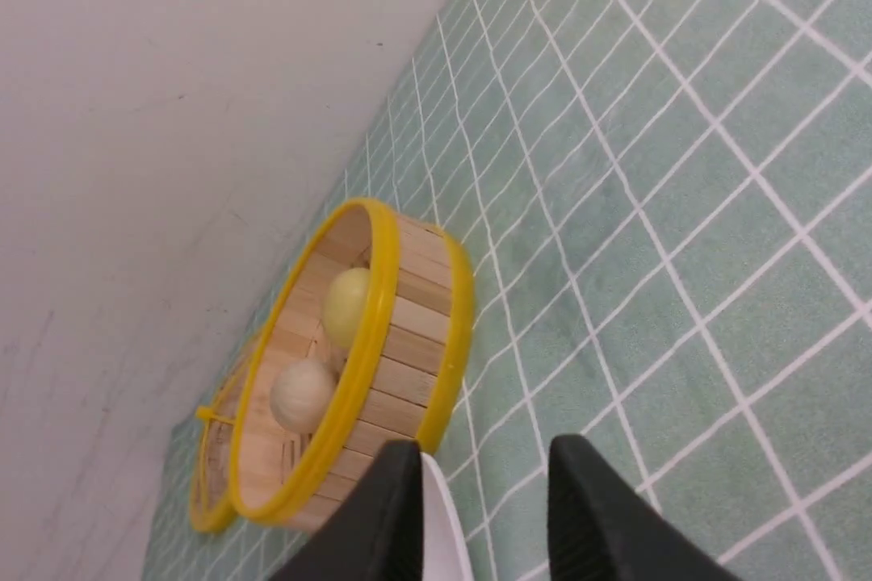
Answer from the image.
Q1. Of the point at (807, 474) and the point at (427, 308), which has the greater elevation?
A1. Of the point at (807, 474) and the point at (427, 308), the point at (427, 308) is higher.

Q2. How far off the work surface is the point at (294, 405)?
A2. Relative to the work surface, the height of the point at (294, 405) is 44 millimeters.

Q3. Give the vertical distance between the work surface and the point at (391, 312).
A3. Measured up from the work surface, the point at (391, 312) is at 54 millimeters.

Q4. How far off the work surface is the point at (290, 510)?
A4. The point at (290, 510) is 55 millimeters above the work surface.

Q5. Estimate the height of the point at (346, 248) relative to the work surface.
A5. The point at (346, 248) is 43 millimeters above the work surface.

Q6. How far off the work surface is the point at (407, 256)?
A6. Relative to the work surface, the height of the point at (407, 256) is 49 millimeters.

